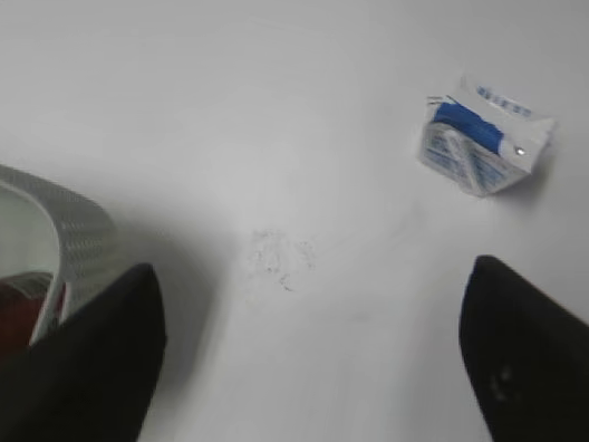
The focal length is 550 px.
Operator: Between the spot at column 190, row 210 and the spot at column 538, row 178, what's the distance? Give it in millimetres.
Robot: 256 millimetres
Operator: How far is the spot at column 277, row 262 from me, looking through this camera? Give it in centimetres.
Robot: Looks like 40.7 centimetres.
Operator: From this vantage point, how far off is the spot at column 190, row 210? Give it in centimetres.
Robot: It's about 42.0 centimetres away.
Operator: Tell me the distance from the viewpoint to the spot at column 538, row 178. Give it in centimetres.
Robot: 38.1 centimetres.
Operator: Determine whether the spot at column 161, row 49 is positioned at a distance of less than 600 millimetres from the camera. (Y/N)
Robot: Y.
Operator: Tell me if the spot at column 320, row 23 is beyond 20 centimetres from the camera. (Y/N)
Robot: Y.
